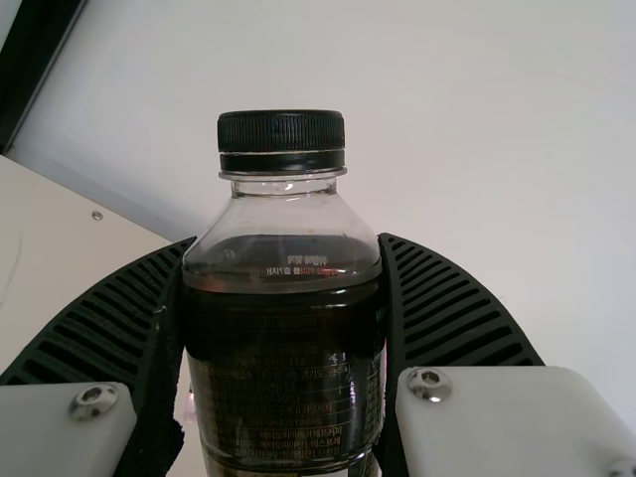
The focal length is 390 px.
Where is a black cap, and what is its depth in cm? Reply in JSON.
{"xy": [294, 141], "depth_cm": 10.0}
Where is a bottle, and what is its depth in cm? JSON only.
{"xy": [283, 308], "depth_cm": 9.2}
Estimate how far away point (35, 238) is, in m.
0.440
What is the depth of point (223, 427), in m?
0.101
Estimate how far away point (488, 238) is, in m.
0.651
